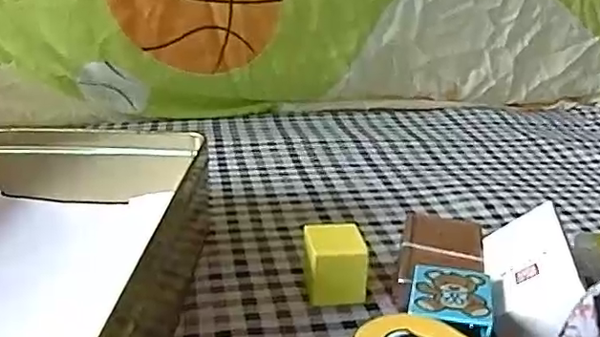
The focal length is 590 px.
Could you check if the blue bear block located at <457, 296> is to the left or right of the yellow face block located at <335, 257> in this image?
Answer:
right
Would you say the yellow face block located at <335, 257> is narrower than 40 mm? Answer yes or no.
Answer:
yes
